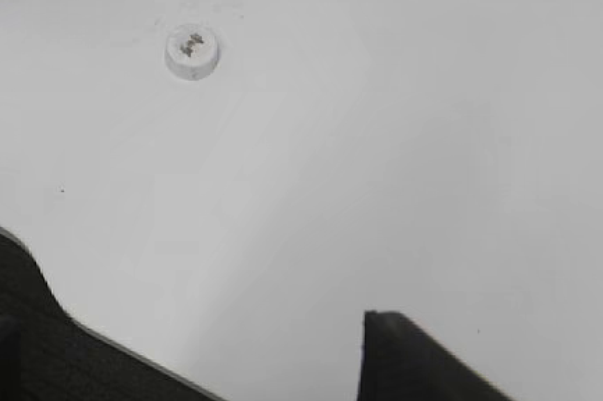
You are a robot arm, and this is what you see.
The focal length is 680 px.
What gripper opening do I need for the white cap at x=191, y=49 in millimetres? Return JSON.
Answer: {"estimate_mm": 29}
